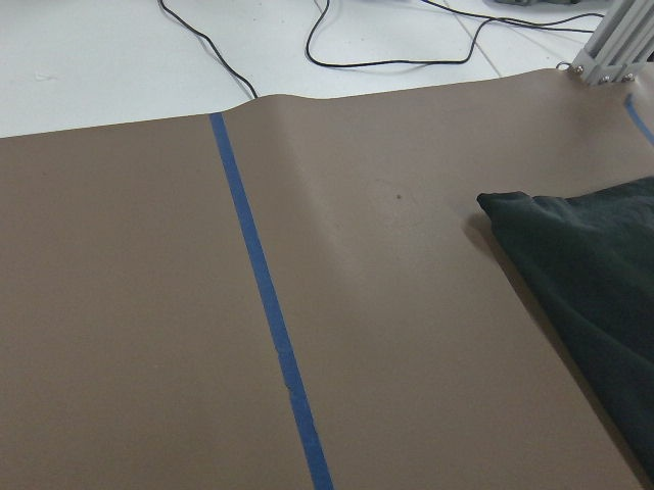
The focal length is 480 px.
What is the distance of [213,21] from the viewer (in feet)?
2.06

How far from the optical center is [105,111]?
0.51 metres

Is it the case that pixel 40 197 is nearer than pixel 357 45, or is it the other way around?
pixel 40 197

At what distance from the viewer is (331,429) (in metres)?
0.27

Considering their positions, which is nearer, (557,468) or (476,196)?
(557,468)

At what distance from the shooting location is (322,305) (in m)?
0.31

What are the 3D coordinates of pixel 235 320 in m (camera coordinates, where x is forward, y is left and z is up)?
(0.300, 0.058, -0.046)

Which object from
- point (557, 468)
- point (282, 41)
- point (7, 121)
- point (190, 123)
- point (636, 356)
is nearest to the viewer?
point (557, 468)

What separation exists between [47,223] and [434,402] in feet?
0.91

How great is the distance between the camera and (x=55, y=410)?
0.848 feet

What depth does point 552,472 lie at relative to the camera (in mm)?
277

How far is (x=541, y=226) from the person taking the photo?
34.7 cm

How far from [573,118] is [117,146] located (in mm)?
410

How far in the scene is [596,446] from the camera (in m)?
0.29

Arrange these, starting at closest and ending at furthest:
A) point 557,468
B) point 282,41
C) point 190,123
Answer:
point 557,468 → point 190,123 → point 282,41

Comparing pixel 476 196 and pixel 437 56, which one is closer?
pixel 476 196

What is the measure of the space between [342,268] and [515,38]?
56.5 cm

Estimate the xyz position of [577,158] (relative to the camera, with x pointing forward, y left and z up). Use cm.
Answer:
(42.7, -22.5, 8.0)

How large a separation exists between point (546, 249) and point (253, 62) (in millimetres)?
424

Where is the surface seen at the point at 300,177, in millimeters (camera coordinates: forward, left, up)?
(369, 21, 55)

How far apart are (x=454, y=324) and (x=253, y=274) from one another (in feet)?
0.46

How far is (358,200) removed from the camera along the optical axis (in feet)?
1.20

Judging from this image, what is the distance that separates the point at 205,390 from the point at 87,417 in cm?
6.4
